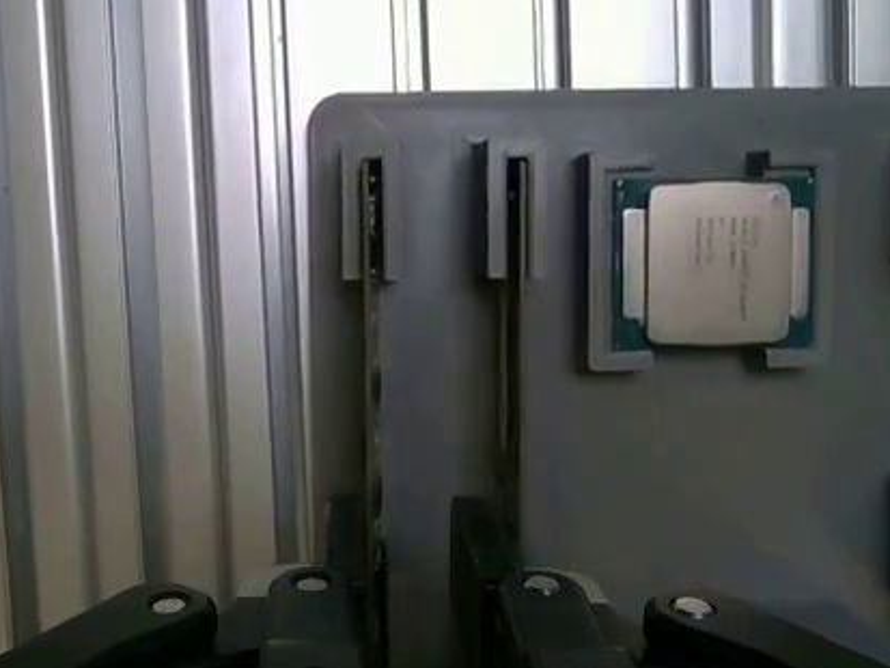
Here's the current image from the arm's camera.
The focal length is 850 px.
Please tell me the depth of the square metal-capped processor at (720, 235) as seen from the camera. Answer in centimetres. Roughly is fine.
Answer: About 22 cm
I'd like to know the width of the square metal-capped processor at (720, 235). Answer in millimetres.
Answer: About 37 mm
